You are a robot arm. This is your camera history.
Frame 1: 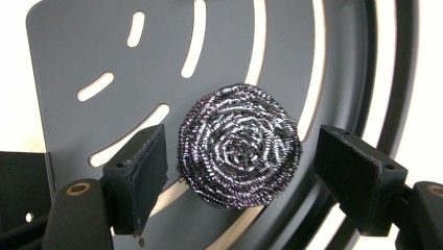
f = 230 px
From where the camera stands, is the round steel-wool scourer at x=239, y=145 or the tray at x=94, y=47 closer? The round steel-wool scourer
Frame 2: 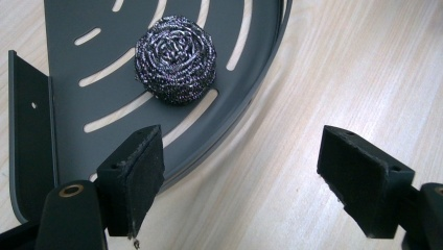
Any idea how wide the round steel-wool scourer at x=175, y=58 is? 56 mm
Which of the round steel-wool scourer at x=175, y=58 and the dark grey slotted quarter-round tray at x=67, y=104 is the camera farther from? The dark grey slotted quarter-round tray
